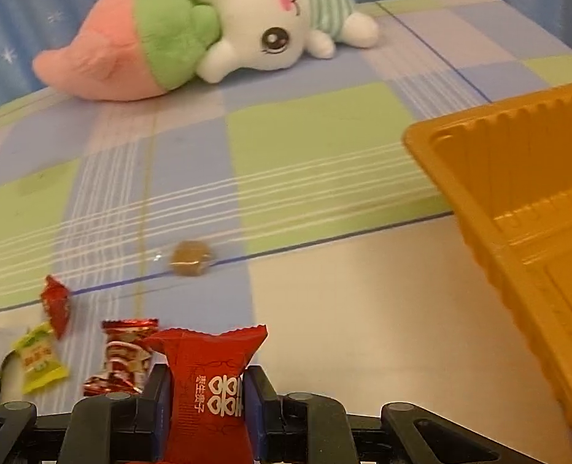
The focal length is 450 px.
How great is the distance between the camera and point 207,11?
16.14 inches

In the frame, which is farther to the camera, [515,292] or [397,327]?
[397,327]

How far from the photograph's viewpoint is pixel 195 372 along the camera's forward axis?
0.437 feet

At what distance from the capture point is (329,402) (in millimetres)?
94

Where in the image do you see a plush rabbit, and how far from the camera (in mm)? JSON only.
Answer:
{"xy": [208, 33], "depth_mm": 416}

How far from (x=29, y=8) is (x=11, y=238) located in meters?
0.440

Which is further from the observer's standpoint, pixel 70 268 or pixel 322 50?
pixel 322 50

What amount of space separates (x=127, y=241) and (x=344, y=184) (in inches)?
6.15

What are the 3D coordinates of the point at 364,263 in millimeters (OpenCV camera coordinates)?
(45, 17, 264)

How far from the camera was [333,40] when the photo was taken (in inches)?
18.13

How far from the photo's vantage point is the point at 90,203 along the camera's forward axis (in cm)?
35.6

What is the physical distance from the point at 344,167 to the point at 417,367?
16.0 centimetres

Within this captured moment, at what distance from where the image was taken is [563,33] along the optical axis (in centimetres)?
71.2

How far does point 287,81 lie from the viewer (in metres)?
0.434

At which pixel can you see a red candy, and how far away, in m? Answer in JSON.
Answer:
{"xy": [208, 395], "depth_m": 0.130}

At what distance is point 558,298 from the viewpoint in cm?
22.0

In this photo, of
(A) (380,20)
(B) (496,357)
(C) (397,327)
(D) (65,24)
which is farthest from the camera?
(D) (65,24)

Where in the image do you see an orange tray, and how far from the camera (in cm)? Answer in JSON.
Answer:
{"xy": [546, 211], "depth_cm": 26.3}

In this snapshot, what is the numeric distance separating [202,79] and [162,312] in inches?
11.73

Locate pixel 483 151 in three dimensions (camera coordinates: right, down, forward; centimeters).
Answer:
(11.4, -4.7, 24.5)
